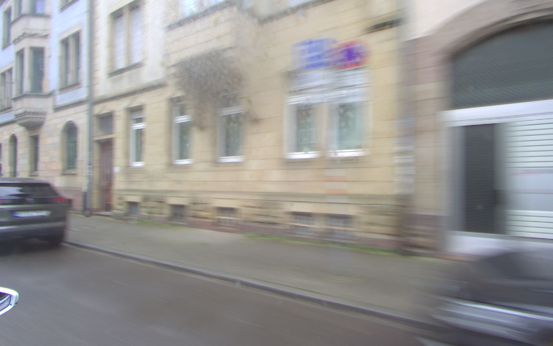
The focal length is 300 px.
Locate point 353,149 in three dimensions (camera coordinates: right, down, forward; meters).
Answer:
(1.75, -0.52, 6.71)

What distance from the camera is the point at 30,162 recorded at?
51.5 ft

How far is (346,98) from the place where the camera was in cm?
451

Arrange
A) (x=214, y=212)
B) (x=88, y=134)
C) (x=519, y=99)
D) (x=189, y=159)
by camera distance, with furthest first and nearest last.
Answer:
(x=88, y=134) > (x=189, y=159) > (x=214, y=212) > (x=519, y=99)

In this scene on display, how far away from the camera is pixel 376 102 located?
607 centimetres

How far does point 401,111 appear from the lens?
5.78 metres

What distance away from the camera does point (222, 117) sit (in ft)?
28.7

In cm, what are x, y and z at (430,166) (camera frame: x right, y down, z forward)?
(286, -11, 547)

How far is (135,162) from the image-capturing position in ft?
36.1

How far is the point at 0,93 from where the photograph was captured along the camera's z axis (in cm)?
1845

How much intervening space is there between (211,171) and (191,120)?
59.1 inches

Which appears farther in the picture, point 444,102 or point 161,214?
point 161,214

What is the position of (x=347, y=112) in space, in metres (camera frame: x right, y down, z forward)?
(1.68, -1.35, 6.99)

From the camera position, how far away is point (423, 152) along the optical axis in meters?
5.55

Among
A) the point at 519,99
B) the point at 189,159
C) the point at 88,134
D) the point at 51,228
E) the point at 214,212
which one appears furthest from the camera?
the point at 88,134

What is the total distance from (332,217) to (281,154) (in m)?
1.94

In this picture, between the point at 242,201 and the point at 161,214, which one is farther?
the point at 161,214

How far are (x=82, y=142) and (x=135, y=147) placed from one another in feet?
11.1

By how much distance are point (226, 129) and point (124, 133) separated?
4.54 meters

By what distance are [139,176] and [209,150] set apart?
3.40 m

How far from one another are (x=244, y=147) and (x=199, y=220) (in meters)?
2.53

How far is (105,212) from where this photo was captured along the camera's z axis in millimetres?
11689
